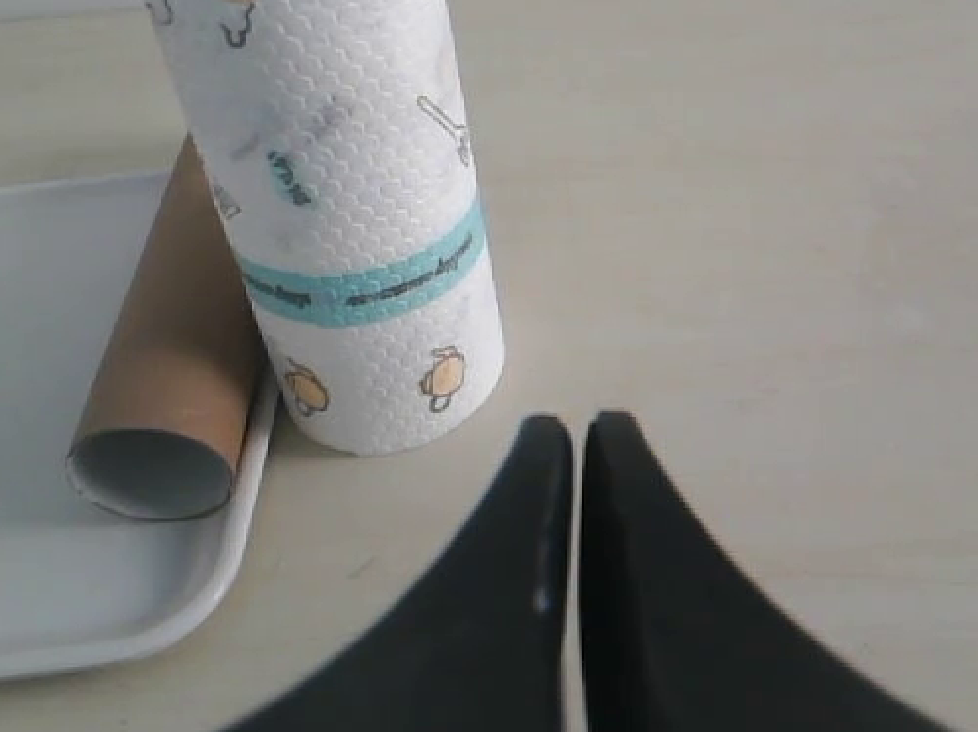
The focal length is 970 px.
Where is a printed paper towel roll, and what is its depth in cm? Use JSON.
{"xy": [315, 111], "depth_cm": 26.0}
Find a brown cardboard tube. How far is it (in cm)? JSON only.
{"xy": [172, 365], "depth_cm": 32.0}
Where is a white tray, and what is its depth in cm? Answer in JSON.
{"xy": [38, 583], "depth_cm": 31.3}
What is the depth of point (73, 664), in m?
0.281
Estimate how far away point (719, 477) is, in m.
0.317
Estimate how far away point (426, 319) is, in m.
0.313
